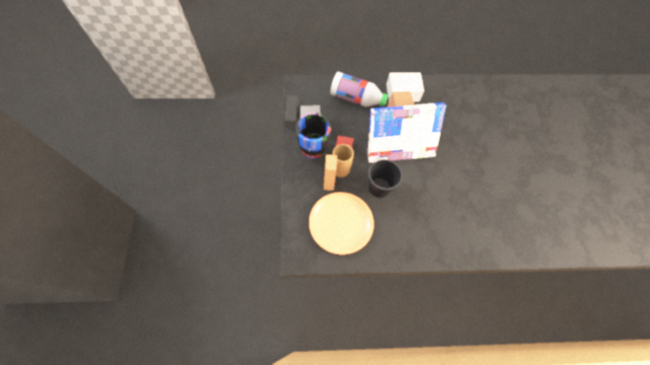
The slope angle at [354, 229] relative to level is 0 degrees.
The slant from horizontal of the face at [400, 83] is 0 degrees.
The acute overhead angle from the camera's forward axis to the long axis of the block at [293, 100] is 3 degrees.
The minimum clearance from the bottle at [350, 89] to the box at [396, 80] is 0.012 meters.
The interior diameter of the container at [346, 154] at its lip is 0.042 meters.
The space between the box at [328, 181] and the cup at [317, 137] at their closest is 0.040 meters.
